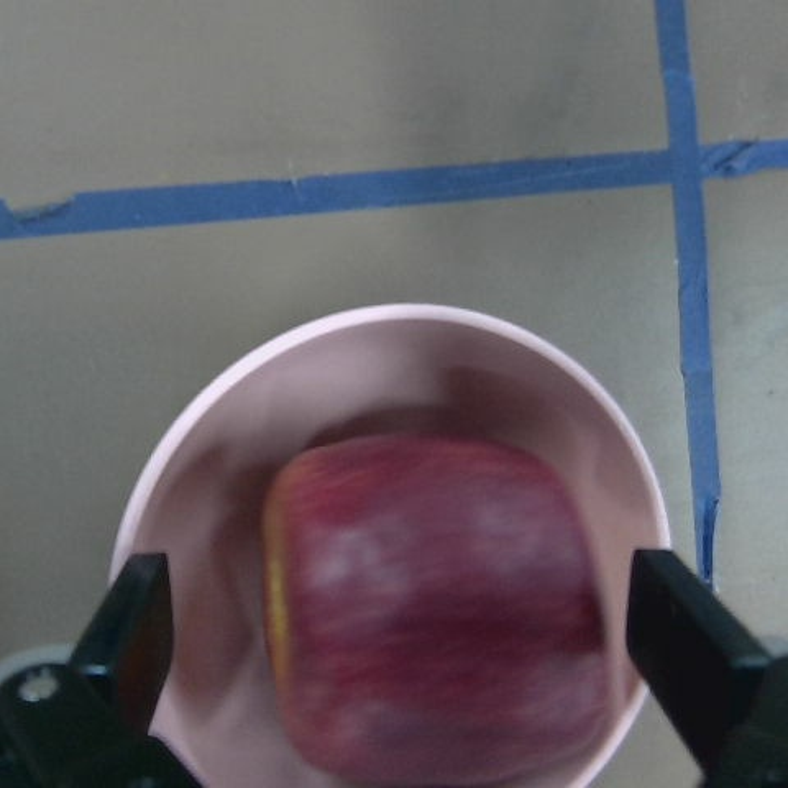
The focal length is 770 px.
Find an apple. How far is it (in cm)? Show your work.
Pixel: (435, 636)
Opposite edges: (267, 617), (600, 602)
Size in the image = sqrt((600 - 267)^2 + (617 - 602)^2) = 333 px
Physical size: about 6.6 cm
Distance from the camera = focal length * physical size / size in the image = 770 * 6.6 / 333 = 15.3 cm
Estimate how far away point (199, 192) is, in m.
0.20
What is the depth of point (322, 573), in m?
0.14
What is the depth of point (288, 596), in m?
0.15
